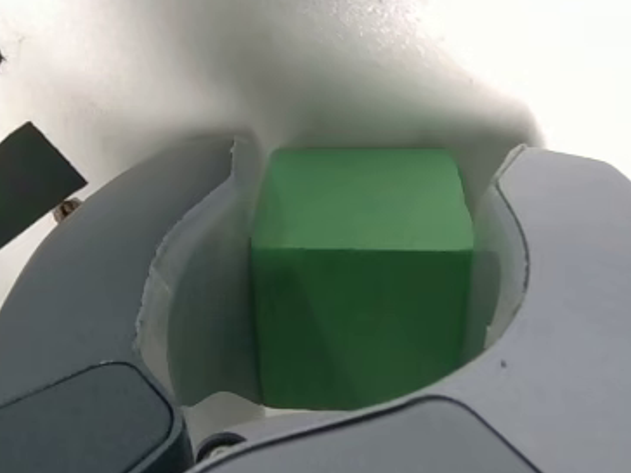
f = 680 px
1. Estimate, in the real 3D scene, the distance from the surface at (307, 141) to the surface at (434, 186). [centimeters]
The distance is about 3.4 centimeters.
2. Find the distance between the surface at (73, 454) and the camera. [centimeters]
Depth: 6.6 centimeters.
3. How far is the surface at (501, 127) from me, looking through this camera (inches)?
Estimated at 5.9 inches.
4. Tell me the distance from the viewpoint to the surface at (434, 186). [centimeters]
Depth: 12.9 centimeters.
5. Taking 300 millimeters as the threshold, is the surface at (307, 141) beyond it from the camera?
nope
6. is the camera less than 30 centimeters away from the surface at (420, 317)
yep
